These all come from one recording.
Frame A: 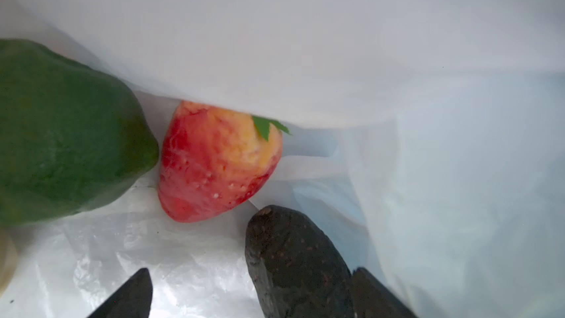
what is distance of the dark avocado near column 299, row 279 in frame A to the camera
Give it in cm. Roughly 10.8 cm
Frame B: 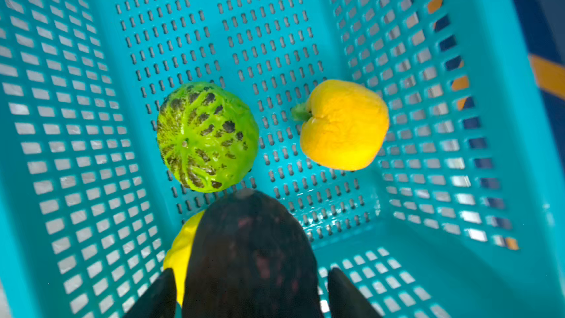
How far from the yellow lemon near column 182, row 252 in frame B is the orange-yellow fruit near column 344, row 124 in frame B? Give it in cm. Roughly 13.1 cm
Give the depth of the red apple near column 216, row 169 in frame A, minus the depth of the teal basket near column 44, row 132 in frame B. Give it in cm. -3.0 cm
